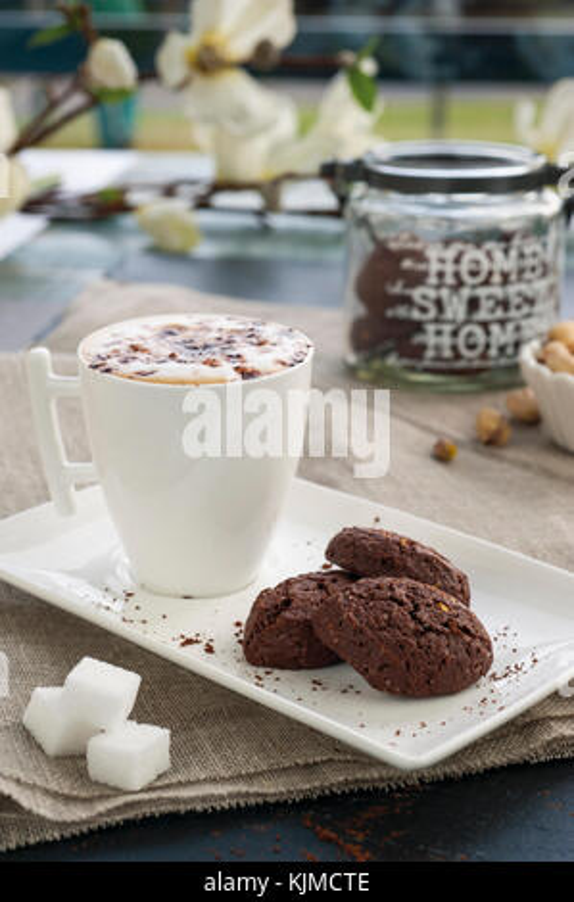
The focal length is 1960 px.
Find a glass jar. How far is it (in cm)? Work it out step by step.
Position in the image: (450, 261)
Edges: (421, 386), (477, 142)
Size in pixels = sqrt((477 - 421)**2 + (386 - 142)**2) = 250 px
Physical size ~ 12.5 cm
Depth = focal length * physical size / size in pixels = 1960 * 12.5 / 250 = 98.0 cm
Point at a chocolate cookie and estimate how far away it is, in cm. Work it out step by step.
Position in the image: (406, 638)
Edges: (315, 611), (490, 663)
Size in pixels = sqrt((490 - 315)**2 + (663 - 611)**2) = 183 px
Physical size ~ 6.0 cm
Depth = focal length * physical size / size in pixels = 1960 * 6.0 / 183 = 64.3 cm
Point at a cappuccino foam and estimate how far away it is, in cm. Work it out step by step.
Position in the image: (194, 348)
Edges: (79, 352), (310, 348)
Size in pixels = sqrt((310 - 79)**2 + (352 - 348)**2) = 231 px
Physical size ~ 8.5 cm
Depth = focal length * physical size / size in pixels = 1960 * 8.5 / 231 = 72.1 cm
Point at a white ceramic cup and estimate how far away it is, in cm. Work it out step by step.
Position in the image: (164, 478)
Edges: (29, 380), (267, 540)
Size in pixels = sqrt((267 - 29)**2 + (540 - 380)**2) = 287 px
Physical size ~ 10.5 cm
Depth = focal length * physical size / size in pixels = 1960 * 10.5 / 287 = 71.7 cm
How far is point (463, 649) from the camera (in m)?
0.647
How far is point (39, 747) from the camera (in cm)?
64.6
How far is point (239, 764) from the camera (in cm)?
64.0
